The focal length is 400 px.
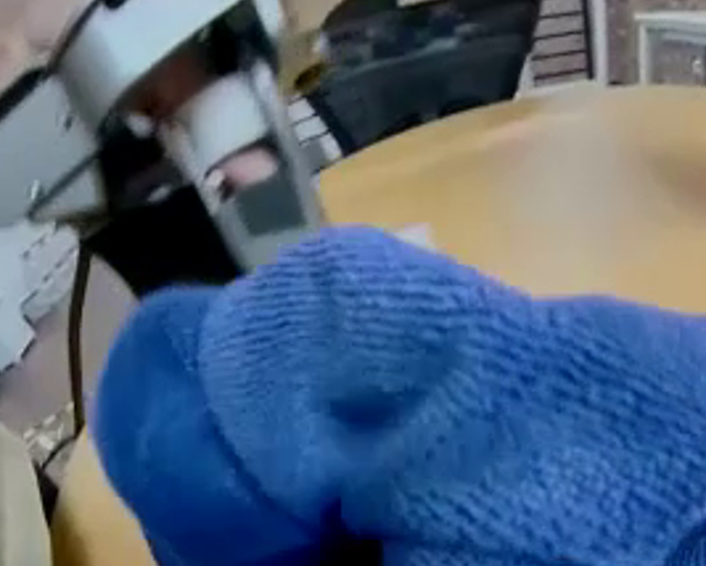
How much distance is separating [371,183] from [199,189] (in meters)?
0.384

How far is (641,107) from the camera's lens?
1.480 ft

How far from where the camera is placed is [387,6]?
0.624m

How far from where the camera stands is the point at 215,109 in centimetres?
11.3

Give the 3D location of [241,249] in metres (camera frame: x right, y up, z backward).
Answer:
(-0.034, 0.010, -0.124)

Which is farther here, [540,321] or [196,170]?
[196,170]

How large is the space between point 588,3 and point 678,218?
380.4 centimetres

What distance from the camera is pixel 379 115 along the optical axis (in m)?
0.834

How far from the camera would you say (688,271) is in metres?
0.190

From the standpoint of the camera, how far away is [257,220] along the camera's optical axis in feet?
0.405

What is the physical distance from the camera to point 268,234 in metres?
0.126

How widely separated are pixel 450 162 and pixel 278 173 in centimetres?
38.5

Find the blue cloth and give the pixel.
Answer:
(450, 413)

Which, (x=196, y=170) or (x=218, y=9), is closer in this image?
(x=218, y=9)

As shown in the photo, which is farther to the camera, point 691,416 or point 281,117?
point 281,117

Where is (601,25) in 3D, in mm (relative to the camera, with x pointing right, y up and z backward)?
(1984, 2321, -2756)

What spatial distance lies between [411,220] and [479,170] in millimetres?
114

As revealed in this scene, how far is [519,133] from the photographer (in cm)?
48.2
